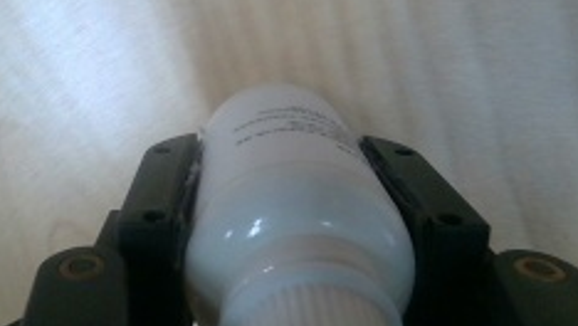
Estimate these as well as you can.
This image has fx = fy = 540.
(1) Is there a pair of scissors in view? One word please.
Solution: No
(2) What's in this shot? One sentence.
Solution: A white bottle with a ribbed cap and dark printed text is held between two black gripper jaws above a pale, wood-like surface.
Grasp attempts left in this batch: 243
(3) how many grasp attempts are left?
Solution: 243 grasp attempts
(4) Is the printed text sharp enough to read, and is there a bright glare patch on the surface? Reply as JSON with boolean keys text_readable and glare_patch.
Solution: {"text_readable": false, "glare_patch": true}
(5) distance camera pixel <129, 164>
Tell me briefly.
Solution: Approximately 12.5 cm.
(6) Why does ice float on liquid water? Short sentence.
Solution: Ice is less dense than liquid water, so it floats.
